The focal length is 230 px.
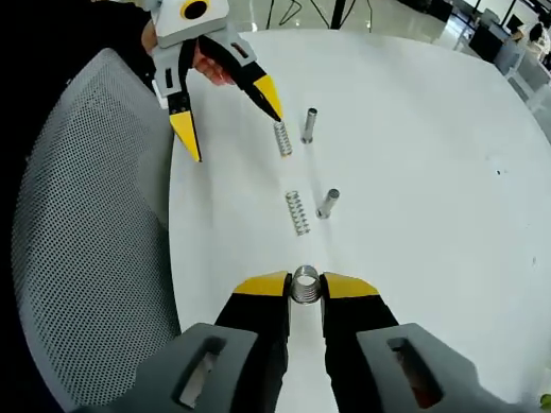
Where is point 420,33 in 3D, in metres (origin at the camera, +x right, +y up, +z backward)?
(1.820, 2.184, -1.764)

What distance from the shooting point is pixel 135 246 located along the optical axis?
242mm

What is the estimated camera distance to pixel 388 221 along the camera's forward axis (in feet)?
0.883

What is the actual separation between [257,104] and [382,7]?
3.696 m

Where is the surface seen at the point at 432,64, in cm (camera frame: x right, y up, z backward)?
(45.7, 41.2, -44.0)

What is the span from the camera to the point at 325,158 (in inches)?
12.15

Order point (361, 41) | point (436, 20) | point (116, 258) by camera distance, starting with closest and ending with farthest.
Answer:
1. point (116, 258)
2. point (361, 41)
3. point (436, 20)

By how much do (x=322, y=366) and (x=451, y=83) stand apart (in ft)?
2.357

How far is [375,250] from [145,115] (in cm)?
37.7

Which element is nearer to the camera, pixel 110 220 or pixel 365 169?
pixel 110 220

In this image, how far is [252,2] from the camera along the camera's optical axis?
1.879 metres

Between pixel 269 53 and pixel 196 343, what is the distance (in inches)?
20.85

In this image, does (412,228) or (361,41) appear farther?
(361,41)

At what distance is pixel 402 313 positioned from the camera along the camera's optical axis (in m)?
0.216

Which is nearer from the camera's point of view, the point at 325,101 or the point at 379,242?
the point at 379,242

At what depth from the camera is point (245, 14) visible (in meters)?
1.727

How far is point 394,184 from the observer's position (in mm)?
295

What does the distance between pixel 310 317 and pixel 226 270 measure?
0.343 feet

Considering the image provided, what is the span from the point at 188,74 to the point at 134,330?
18.26 inches

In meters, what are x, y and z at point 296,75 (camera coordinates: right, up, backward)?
(0.038, 0.257, -0.390)

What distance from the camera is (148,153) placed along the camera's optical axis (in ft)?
0.948

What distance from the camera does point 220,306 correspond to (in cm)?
22.2

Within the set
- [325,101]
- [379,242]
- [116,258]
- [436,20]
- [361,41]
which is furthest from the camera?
[436,20]
